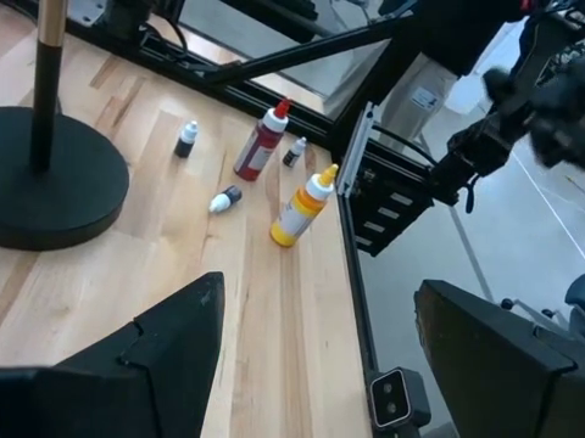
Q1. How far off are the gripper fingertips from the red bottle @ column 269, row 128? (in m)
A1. 0.378m

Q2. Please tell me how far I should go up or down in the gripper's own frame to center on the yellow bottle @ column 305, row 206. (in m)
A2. down by 0.074m

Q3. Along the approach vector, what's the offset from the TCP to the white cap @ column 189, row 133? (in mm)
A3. 372mm

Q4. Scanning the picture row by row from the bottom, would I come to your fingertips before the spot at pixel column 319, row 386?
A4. no

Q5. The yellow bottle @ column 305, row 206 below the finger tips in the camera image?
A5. no

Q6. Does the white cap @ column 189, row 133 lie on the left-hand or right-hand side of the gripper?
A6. left

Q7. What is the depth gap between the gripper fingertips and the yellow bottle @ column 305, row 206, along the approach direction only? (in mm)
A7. 311mm

